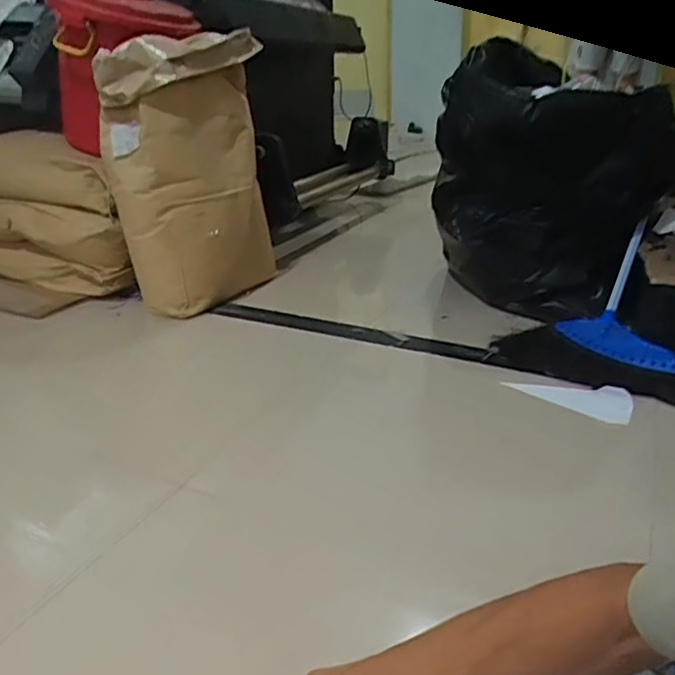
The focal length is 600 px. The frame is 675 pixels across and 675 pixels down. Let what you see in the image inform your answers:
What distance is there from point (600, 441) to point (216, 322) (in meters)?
0.847

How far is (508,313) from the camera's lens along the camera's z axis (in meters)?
1.448

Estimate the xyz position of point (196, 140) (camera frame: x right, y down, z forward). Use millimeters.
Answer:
(-301, -421, 1284)

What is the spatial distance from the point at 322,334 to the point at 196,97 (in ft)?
1.817

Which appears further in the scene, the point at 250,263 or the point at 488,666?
the point at 250,263

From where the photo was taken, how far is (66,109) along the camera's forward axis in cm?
135.1

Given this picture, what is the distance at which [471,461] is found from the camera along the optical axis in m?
1.273

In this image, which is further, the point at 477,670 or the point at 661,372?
the point at 661,372

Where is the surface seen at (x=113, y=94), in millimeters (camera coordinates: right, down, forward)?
(-433, -470, 1164)

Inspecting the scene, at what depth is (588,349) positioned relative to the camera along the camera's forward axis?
120.0cm

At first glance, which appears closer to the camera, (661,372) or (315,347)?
(661,372)

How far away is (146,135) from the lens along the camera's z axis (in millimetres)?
1198

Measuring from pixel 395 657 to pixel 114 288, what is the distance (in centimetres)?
123.4

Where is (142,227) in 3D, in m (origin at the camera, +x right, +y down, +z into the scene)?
(-0.413, -0.234, 1.275)

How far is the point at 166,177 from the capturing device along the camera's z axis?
4.076 feet

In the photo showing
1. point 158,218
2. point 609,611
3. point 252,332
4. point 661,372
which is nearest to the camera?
point 609,611

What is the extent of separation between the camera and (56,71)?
136.8cm

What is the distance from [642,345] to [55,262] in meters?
1.360

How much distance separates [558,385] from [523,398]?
80mm

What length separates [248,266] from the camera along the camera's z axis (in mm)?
1507

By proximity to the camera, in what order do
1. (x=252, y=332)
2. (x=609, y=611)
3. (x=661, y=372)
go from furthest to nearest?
(x=252, y=332)
(x=661, y=372)
(x=609, y=611)

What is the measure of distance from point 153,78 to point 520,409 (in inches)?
36.92

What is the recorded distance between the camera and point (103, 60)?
44.68 inches
